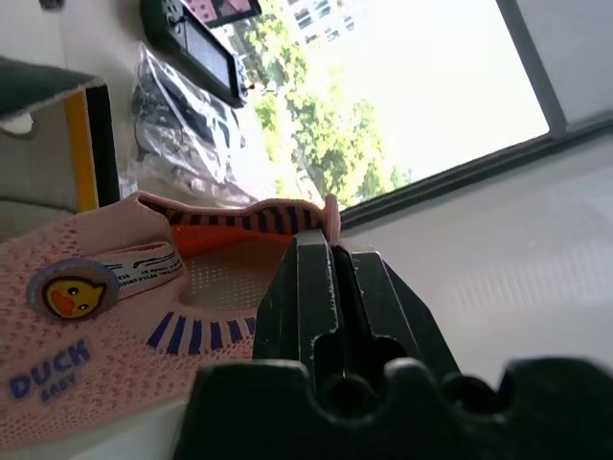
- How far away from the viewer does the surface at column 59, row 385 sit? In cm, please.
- Estimated at 15.6 centimeters.
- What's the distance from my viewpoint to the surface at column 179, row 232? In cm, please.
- Its depth is about 16.8 centimeters.
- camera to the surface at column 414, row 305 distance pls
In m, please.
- It's roughly 0.074 meters from the lens.
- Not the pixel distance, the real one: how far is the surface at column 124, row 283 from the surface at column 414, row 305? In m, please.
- approx 0.133 meters
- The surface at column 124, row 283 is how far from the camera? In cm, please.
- Around 16.2 centimeters.
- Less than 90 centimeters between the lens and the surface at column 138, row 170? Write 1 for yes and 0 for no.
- 1
